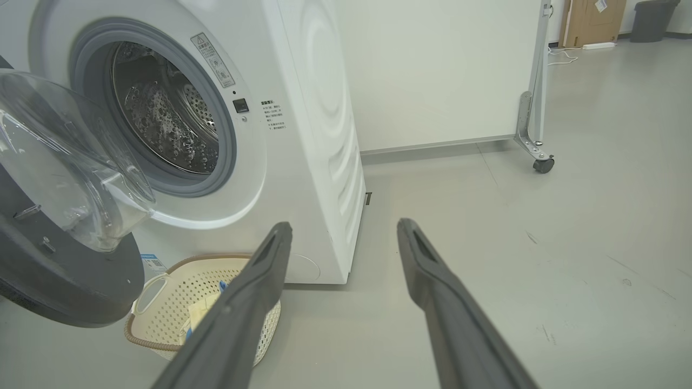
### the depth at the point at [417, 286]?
3.6 inches, roughly.

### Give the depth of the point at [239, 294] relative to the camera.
That's 2.9 inches.

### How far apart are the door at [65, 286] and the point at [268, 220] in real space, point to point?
Looks like 12.4 inches.

